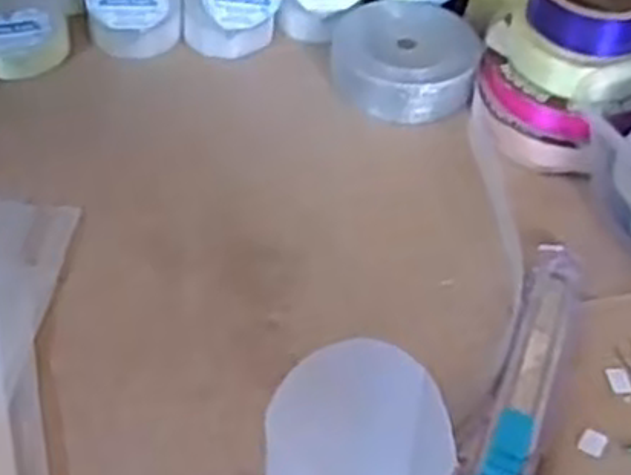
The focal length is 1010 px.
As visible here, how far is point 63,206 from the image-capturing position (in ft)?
1.61

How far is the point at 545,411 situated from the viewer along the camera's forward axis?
0.42 meters

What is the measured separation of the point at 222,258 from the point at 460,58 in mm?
186

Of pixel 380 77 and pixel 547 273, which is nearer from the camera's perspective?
pixel 547 273

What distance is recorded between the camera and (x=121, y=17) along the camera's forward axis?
0.56 meters

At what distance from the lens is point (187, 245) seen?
0.48 meters

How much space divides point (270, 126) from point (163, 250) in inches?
4.06

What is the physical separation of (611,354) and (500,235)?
7.7cm

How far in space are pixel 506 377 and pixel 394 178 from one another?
0.13m

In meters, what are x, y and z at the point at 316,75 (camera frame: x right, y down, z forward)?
(0.000, -0.093, 0.579)

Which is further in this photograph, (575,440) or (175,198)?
(175,198)

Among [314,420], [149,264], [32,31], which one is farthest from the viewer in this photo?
[32,31]

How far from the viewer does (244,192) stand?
510mm

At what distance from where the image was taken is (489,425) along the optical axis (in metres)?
0.42

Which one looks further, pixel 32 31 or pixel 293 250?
pixel 32 31

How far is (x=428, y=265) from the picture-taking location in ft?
1.58

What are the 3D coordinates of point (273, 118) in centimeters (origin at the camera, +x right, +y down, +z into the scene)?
(-2.3, -6.4, 54.7)

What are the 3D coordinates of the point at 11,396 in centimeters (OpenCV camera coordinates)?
(-12.4, 6.4, 41.3)

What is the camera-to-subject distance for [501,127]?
534mm

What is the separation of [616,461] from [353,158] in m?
0.20

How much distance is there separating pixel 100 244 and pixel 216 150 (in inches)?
3.37

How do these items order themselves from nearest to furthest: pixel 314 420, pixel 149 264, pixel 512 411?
pixel 314 420 → pixel 512 411 → pixel 149 264

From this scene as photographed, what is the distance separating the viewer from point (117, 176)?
0.51 m
